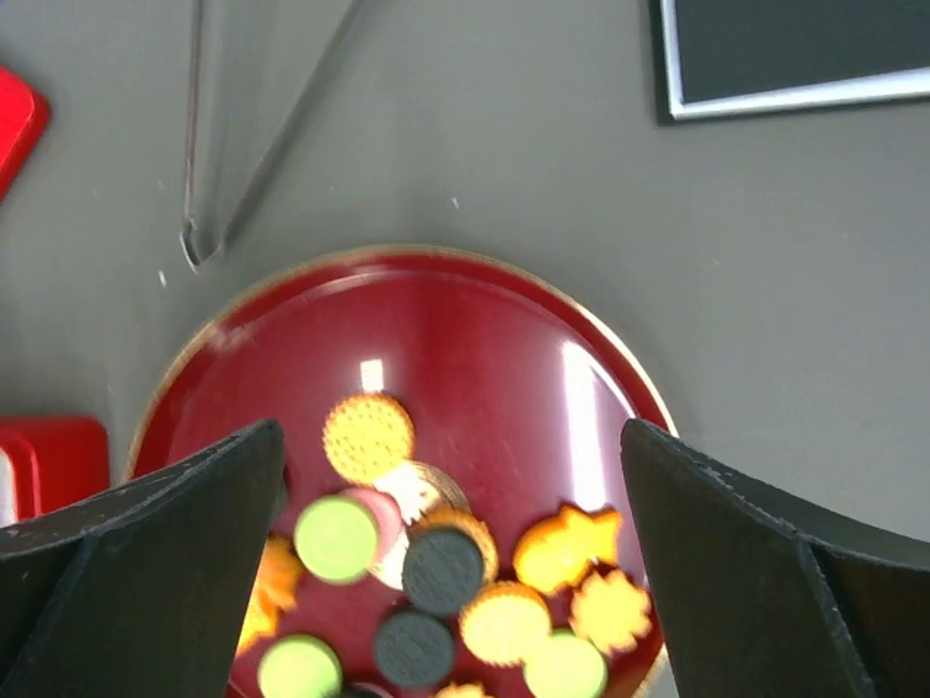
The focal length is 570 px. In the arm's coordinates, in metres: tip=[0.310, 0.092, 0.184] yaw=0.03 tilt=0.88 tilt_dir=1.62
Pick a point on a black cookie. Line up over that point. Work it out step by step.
Black cookie: pixel (443, 563)
Going straight down, the gripper lands at: (460, 392)
Offset right in the image: about -0.008 m
Offset up in the image: about -0.089 m
Image right, in the arm's axes = (cos(yaw), sin(yaw)) = (cos(0.03), sin(0.03)) = (1.000, 0.030)
Image up, in the arm's axes = (-sin(yaw), cos(yaw)) = (-0.030, 1.000)
Move = offset right * image right + offset up * image up = -0.008 * (1.000, 0.030) + (-0.089) * (-0.030, 1.000) = (-0.005, -0.089) m
Target = tip + move = (0.310, 0.092) + (-0.005, -0.089) = (0.305, 0.003) m
Length of the move = sqrt((-0.005)^2 + (-0.089)^2) = 0.089 m
Lined up before moving (within 0.02 m)? 0.089 >= 0.02, so no
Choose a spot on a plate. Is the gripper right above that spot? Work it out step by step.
Plate: pixel (518, 386)
Going straight down, the gripper lands at: (460, 392)
Offset right in the image: about 0.032 m
Offset up in the image: about 0.004 m
Image right, in the arm's axes = (cos(yaw), sin(yaw)) = (cos(0.03), sin(0.03)) = (1.000, 0.030)
Image up, in the arm's axes = (-sin(yaw), cos(yaw)) = (-0.030, 1.000)
Move = offset right * image right + offset up * image up = 0.032 * (1.000, 0.030) + 0.004 * (-0.030, 1.000) = (0.032, 0.005) m
Target = tip + move = (0.310, 0.092) + (0.032, 0.005) = (0.342, 0.097) m
Length of the move = sqrt(0.032^2 + 0.005^2) = 0.032 m
Lined up (within 0.02 m)? 0.032 >= 0.02, so no
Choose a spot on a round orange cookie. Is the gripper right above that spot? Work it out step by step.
Round orange cookie: pixel (369, 429)
Going straight down, the gripper lands at: (460, 392)
Offset right in the image: about -0.049 m
Offset up in the image: about -0.020 m
Image right, in the arm's axes = (cos(yaw), sin(yaw)) = (cos(0.03), sin(0.03)) = (1.000, 0.030)
Image up, in the arm's axes = (-sin(yaw), cos(yaw)) = (-0.030, 1.000)
Move = offset right * image right + offset up * image up = -0.049 * (1.000, 0.030) + (-0.020) * (-0.030, 1.000) = (-0.048, -0.021) m
Target = tip + move = (0.310, 0.092) + (-0.048, -0.021) = (0.262, 0.071) m
Length of the move = sqrt((-0.048)^2 + (-0.021)^2) = 0.052 m
Lined up (within 0.02 m)? 0.052 >= 0.02, so no
